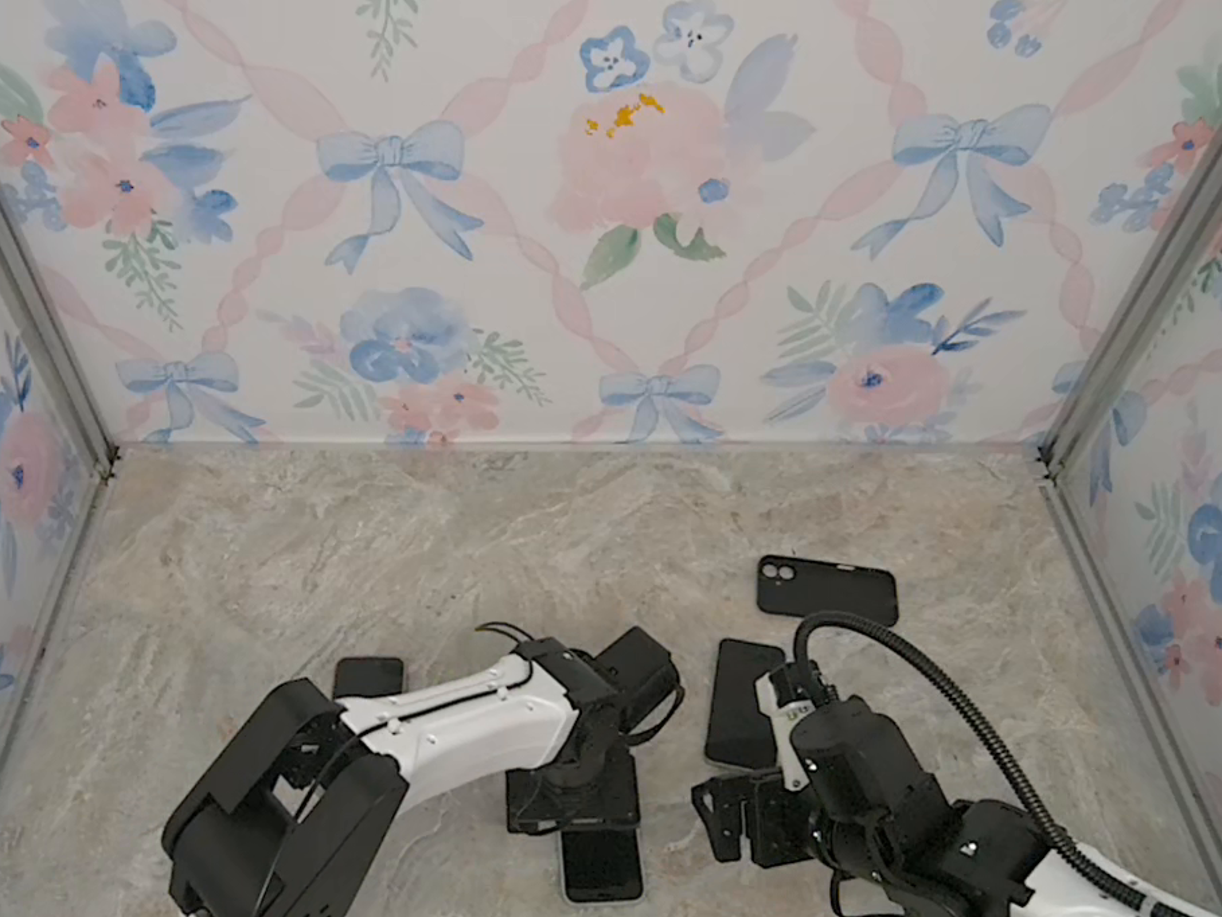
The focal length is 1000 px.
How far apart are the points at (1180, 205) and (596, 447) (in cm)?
65.6
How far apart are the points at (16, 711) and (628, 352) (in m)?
0.780
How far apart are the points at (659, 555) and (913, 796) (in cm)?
52.9
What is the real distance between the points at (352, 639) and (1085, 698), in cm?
75.5
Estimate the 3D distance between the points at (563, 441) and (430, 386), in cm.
18.6
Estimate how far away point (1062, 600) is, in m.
1.100
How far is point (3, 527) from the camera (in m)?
1.062
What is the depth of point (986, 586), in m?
1.114
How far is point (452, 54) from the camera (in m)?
0.907
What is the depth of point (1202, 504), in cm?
102.0
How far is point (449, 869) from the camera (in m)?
0.907
